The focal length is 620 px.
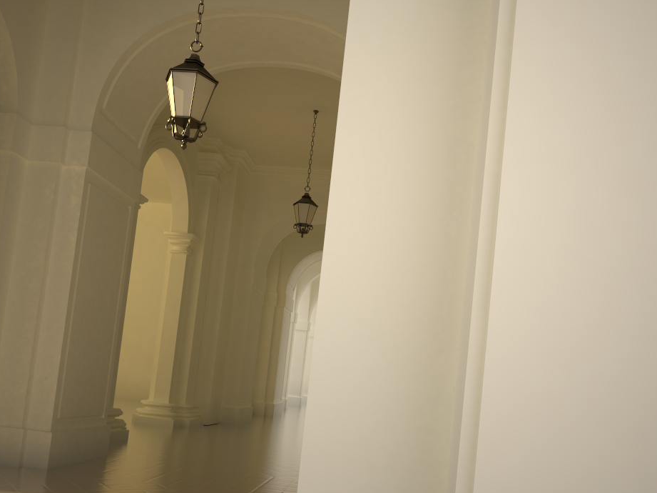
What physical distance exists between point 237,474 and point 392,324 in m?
6.32

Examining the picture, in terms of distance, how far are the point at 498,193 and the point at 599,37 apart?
1.90 feet

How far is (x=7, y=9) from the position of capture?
7.29 m

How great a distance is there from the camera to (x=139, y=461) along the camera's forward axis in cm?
805

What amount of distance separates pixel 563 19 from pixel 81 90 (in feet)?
22.8

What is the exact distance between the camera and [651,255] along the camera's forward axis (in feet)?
6.34

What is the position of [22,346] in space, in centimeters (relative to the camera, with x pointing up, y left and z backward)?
(-116, 356, -715)

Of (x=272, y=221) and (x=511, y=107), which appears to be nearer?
(x=511, y=107)

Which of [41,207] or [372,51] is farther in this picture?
[41,207]

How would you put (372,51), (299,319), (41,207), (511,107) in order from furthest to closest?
(299,319) → (41,207) → (372,51) → (511,107)

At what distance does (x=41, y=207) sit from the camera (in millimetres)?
7505

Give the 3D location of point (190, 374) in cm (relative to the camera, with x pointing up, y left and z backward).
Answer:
(-287, 314, -1387)

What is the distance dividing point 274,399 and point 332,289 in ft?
59.9

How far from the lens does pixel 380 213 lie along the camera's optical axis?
2.47 meters

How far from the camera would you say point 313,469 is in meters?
2.28

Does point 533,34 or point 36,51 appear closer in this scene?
point 533,34

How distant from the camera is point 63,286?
7367mm

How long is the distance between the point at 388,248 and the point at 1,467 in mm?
6254

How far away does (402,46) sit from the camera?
2.61 m

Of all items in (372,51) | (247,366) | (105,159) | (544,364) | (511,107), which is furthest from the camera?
(247,366)

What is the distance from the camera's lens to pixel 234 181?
15.5 metres

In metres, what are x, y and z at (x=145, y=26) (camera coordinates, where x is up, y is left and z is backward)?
(2.61, 2.20, -7.96)

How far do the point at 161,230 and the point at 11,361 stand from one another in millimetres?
14412
